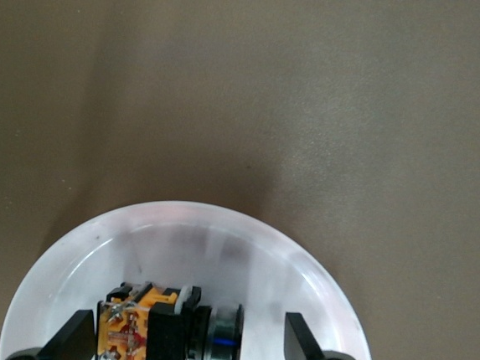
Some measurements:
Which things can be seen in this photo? A pale round dish, an orange and black electrical component, dark gripper fingers and a brownish surface are in view.
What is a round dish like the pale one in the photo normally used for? Holding or serving food
Relative to the hand, does the orange switch at <162, 335> fall on the left or right? left
What's the fingertip-to-target distance if the target is the pale pink plate at <195, 218> in mm? 52
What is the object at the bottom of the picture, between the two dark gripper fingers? It is an orange and black electrical component that looks like a push-button switch.
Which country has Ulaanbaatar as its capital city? Ulaanbaatar is the capital city of Mongolia.
